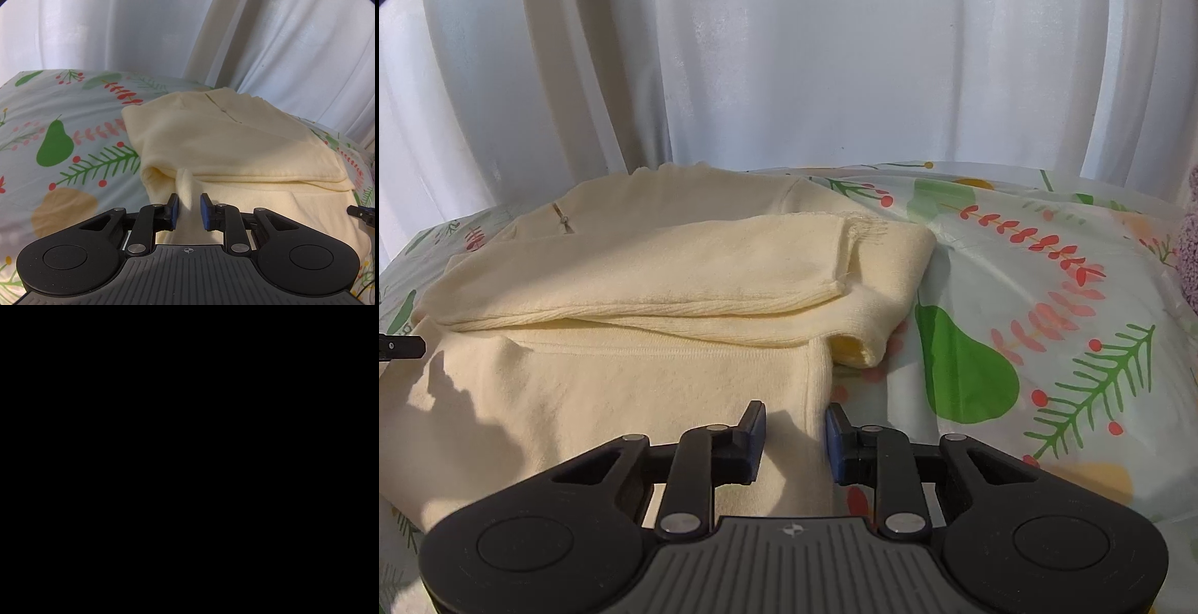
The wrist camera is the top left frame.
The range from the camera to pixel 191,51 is 33.5cm.
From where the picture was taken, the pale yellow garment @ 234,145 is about 24.4cm away.
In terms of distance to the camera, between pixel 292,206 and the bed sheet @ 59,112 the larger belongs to the bed sheet @ 59,112.
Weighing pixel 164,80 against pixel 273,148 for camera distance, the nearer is pixel 273,148.
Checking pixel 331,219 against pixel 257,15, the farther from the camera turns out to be pixel 257,15.
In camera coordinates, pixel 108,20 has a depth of 25.7cm.
